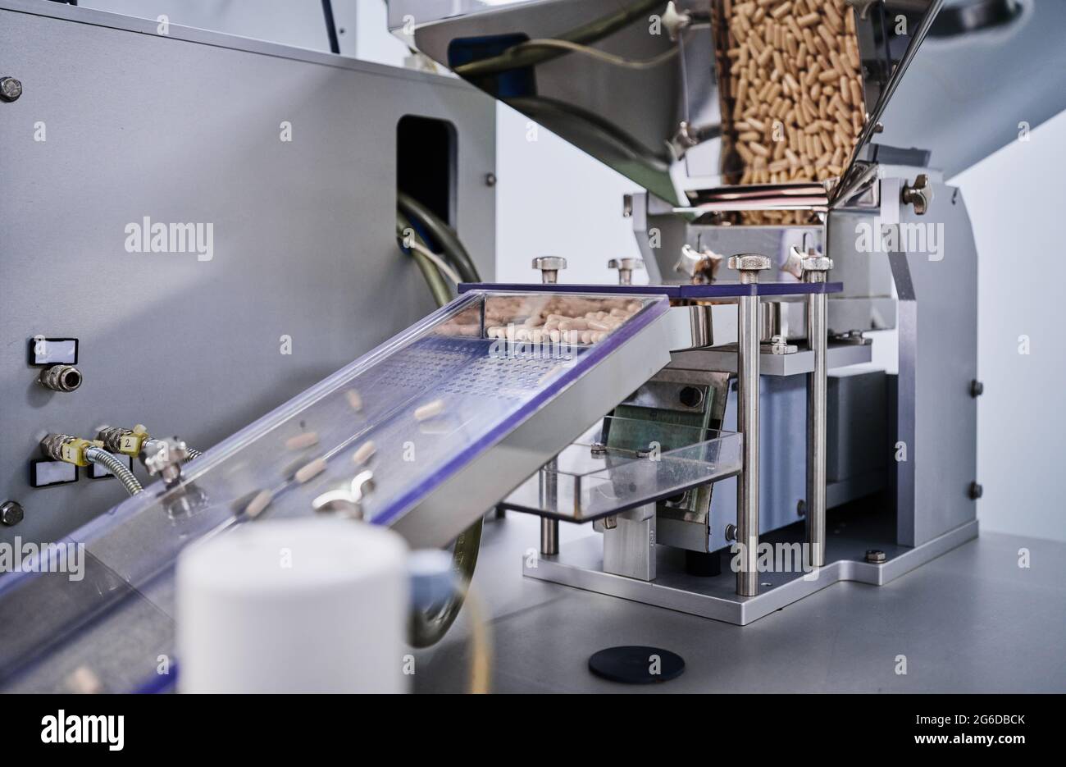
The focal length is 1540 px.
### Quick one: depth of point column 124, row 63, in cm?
110.3 cm

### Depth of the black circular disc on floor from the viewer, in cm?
98.8 cm

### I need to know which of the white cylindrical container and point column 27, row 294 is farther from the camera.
Point column 27, row 294

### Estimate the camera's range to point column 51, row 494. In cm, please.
108.9 cm

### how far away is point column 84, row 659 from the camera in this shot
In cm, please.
84.3 cm

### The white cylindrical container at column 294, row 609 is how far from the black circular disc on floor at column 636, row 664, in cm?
41.3 cm

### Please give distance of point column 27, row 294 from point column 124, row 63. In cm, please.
18.1 cm

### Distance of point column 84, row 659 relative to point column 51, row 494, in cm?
27.4 cm

